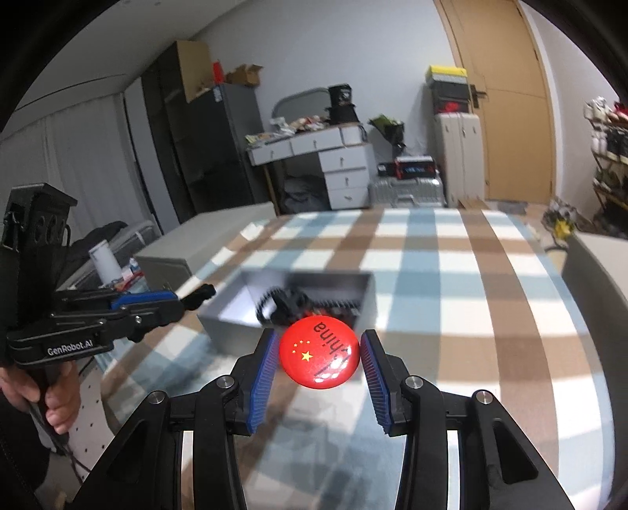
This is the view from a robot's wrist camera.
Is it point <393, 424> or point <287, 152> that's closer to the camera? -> point <393, 424>
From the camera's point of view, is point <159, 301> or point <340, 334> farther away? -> point <159, 301>
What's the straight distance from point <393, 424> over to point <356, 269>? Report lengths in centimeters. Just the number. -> 32.7
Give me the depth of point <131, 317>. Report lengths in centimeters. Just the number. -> 12.2
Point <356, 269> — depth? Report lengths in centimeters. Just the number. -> 38.4
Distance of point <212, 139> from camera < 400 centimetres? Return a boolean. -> True
